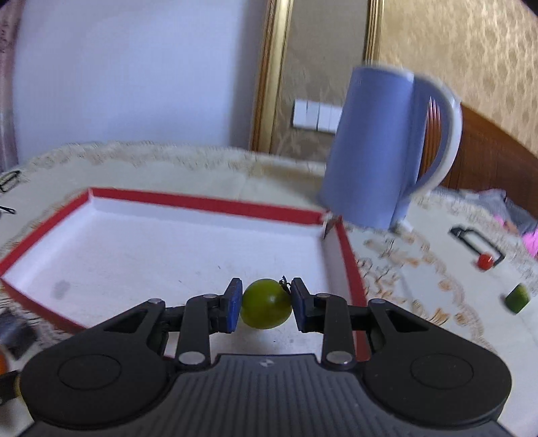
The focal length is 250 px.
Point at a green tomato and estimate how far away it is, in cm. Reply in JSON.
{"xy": [266, 308], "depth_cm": 13.2}
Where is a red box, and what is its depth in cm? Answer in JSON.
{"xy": [208, 202], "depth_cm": 27.9}
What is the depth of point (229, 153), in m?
0.58
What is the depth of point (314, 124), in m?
0.80
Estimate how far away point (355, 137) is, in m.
0.31
